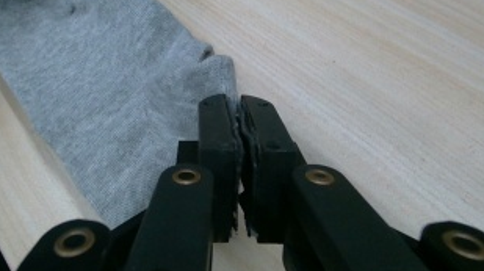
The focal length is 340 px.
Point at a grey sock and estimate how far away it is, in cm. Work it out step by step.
Pixel: (110, 74)
Edge pixels: (40, 136), (152, 1)
Span in the image = √((152 − 40)² + (136 − 1)²) = 175 px
Actual span ≈ 8.6 cm
Depth = focal length × actual span / span in the image = 340 × 8.6 / 175 = 16.7 cm
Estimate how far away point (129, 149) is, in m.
0.142
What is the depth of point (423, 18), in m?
0.162
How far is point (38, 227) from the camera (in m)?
0.146
